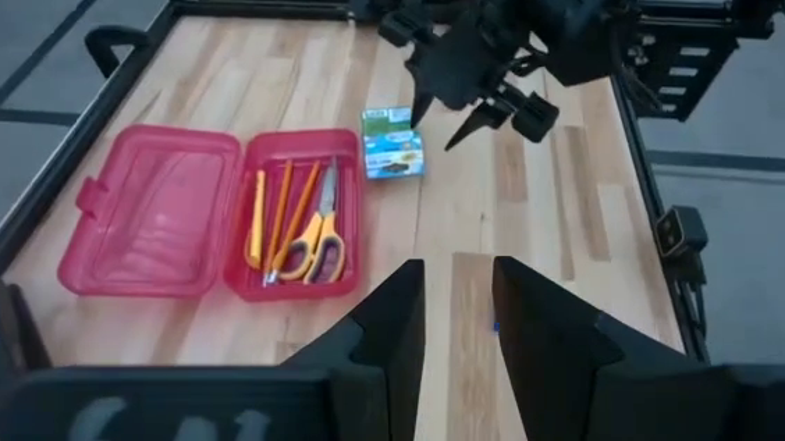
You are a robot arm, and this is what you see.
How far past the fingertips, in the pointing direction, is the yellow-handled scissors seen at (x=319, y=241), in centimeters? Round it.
Roughly 36 centimeters.
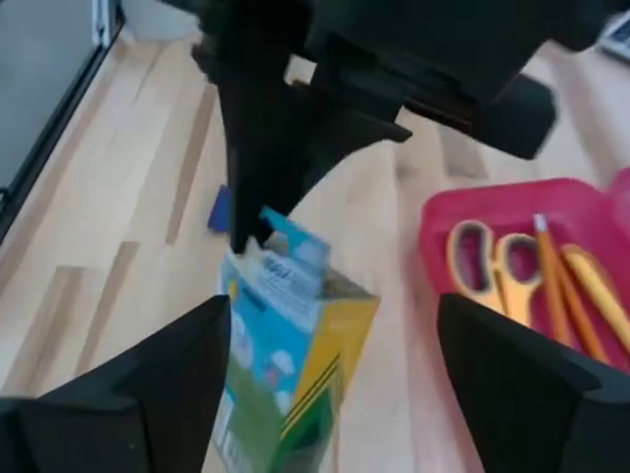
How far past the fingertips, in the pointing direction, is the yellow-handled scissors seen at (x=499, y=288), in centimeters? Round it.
Roughly 18 centimeters.
